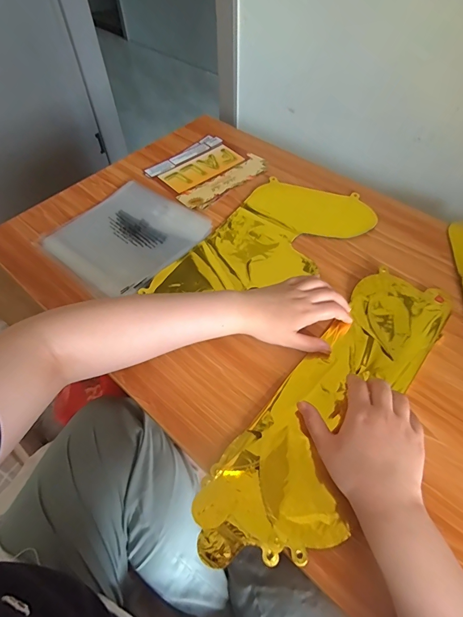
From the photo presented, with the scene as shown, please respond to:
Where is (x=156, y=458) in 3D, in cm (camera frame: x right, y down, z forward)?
(-11.7, 23.4, 55.1)

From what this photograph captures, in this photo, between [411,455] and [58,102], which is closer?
[411,455]

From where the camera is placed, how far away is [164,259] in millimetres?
559

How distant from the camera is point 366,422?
35.5cm

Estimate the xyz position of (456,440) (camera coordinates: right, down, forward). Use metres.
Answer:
(0.252, 0.148, 0.397)

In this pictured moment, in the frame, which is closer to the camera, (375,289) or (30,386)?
(30,386)

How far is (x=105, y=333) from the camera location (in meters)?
0.374

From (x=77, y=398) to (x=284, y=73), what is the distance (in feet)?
3.260

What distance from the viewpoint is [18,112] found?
148.5 cm

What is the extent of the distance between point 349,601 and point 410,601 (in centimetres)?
6.7

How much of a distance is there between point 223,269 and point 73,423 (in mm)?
341

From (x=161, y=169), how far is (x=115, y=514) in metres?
0.605

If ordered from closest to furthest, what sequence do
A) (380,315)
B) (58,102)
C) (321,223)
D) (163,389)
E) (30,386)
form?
(30,386) → (163,389) → (380,315) → (321,223) → (58,102)

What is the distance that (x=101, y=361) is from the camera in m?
0.386

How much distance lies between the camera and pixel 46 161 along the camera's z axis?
5.367ft

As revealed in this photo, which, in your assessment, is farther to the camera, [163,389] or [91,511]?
[91,511]

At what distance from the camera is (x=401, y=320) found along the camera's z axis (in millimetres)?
486

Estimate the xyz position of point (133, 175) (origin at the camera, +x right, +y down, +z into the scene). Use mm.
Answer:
(-190, -259, 687)

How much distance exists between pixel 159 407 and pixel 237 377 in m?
0.102

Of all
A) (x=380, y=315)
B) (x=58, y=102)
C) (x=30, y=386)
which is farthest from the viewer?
(x=58, y=102)

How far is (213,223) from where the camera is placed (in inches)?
23.95

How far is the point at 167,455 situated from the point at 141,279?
28.1cm

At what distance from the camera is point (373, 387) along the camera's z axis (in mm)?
385
